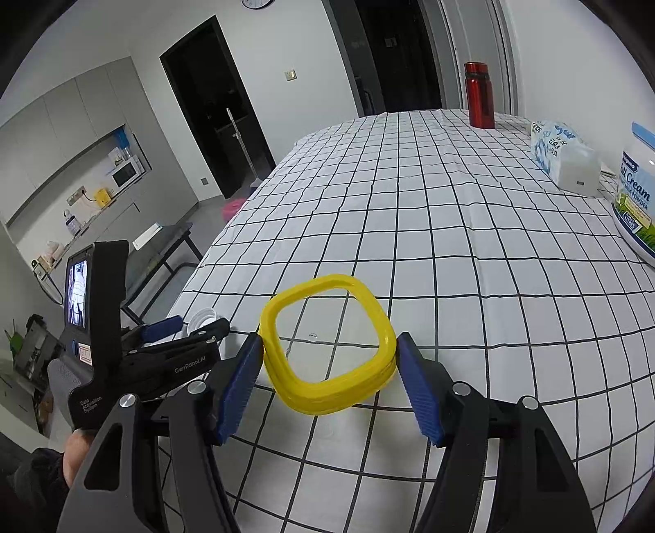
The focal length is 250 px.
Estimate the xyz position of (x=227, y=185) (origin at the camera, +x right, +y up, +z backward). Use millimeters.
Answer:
(-1197, 1112, -2654)

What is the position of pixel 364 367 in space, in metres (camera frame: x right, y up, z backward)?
(0.016, -0.039, -0.107)

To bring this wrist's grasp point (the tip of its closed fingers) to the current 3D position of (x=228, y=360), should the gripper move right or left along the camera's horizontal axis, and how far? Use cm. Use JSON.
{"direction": "left", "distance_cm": 4.1}

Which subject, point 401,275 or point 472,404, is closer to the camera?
point 472,404

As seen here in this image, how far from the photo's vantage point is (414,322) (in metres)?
0.18

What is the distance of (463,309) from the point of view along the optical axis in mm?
178

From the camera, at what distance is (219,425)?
6.2cm

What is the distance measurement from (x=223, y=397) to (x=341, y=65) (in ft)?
7.09

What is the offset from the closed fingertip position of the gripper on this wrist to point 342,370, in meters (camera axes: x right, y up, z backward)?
(0.008, -0.029, -0.046)

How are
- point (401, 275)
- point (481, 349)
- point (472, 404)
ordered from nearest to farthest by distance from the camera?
point (472, 404), point (481, 349), point (401, 275)

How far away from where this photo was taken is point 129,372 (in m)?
0.10

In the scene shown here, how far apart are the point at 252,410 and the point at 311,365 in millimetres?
59

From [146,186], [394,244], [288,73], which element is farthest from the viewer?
[146,186]

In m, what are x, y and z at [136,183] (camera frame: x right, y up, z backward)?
(-2.016, 1.005, -1.906)

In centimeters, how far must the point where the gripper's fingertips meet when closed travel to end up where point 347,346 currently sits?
6.2

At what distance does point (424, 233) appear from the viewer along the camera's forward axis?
0.25 m

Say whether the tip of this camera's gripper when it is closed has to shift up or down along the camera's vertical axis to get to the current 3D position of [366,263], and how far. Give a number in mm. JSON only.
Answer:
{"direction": "up", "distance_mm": 53}

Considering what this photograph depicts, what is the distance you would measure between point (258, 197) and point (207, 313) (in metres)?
0.27

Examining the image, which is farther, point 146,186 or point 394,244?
point 146,186

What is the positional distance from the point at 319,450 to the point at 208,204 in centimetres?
317.6

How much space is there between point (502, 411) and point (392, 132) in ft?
2.09

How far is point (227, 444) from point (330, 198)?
0.33 meters

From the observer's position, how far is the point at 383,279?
224 mm

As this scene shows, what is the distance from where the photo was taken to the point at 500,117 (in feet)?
1.77

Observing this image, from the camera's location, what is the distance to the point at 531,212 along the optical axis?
227 mm

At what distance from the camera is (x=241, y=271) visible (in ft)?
0.96

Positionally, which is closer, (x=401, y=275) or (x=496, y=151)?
(x=401, y=275)
